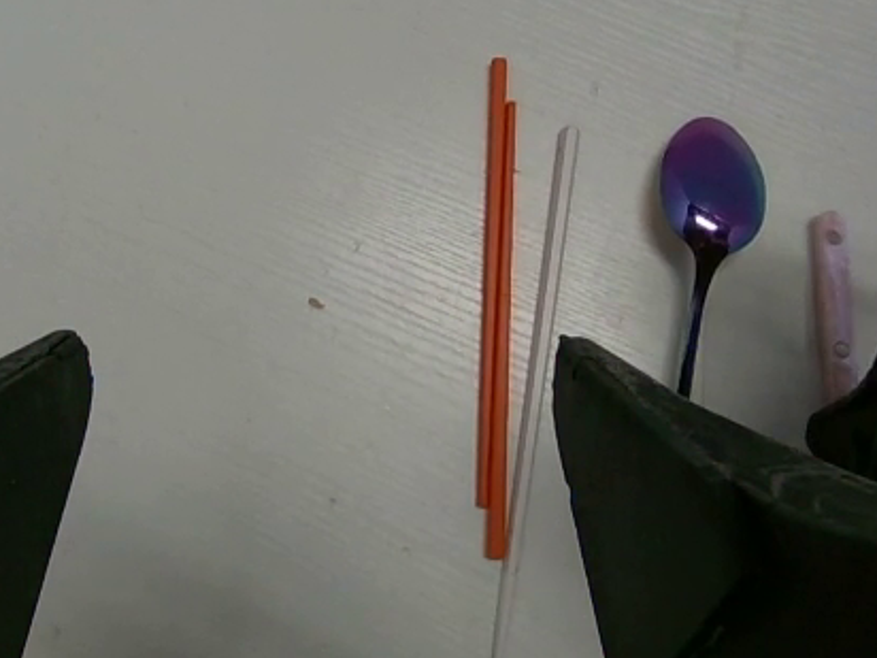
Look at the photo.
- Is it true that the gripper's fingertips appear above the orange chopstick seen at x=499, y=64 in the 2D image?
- no
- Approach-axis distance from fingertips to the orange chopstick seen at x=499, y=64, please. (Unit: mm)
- 214 mm
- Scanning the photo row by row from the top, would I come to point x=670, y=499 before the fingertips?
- no
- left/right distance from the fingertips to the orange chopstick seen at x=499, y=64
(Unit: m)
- 0.069 m right
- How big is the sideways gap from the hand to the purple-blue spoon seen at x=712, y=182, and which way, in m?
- 0.149 m right
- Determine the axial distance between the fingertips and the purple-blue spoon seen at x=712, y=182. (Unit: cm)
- 15.4 cm
